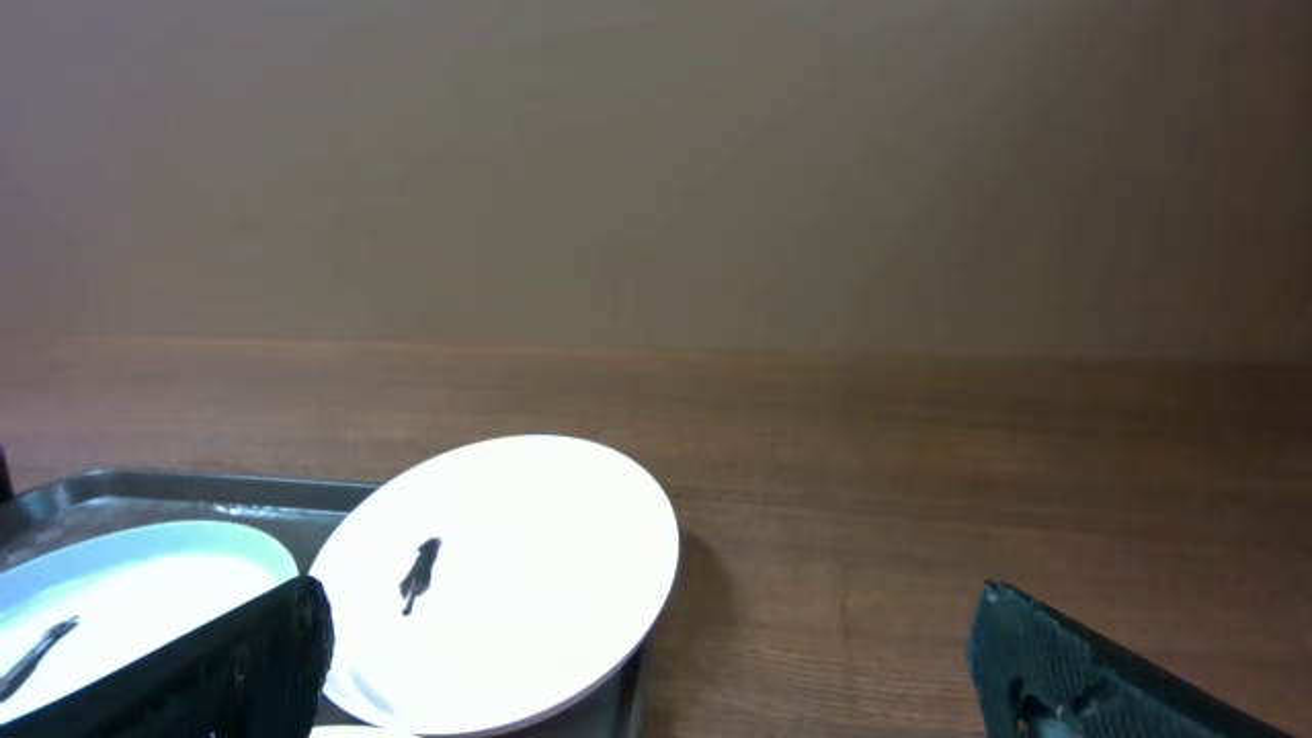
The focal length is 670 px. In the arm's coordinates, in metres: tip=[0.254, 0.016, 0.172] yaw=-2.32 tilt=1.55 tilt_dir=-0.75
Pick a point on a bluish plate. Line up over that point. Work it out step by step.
Bluish plate: pixel (124, 585)
Spot straight below the gripper: below the picture
Offset right in the picture ≈ -0.282 m
Offset up in the picture ≈ 0.193 m
Picture right, in the arm's axes = (cos(yaw), sin(yaw)) = (cos(-2.32), sin(-2.32)) = (-0.681, -0.732)
Picture up, in the arm's axes = (-sin(yaw), cos(yaw)) = (0.732, -0.681)
Move = offset right × picture right + offset up × picture up = -0.282 × (-0.681, -0.732) + 0.193 × (0.732, -0.681) = (0.333, 0.075) m
Target = tip + move = (0.254, 0.016) + (0.333, 0.075) = (0.587, 0.091) m
Length of the move = √(0.333² + 0.075²) = 0.341 m
Lined up before moving (within 0.02 m)? 0.341 ≥ 0.02, so no
